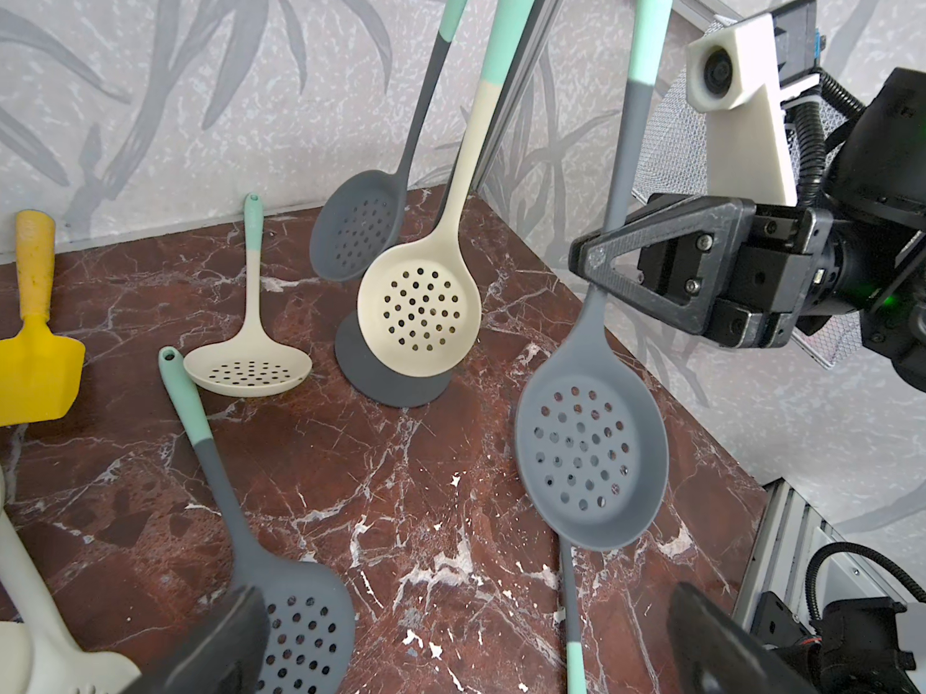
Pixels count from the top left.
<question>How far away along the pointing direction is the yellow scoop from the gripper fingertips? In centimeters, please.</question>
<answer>Roughly 22.0 cm.</answer>
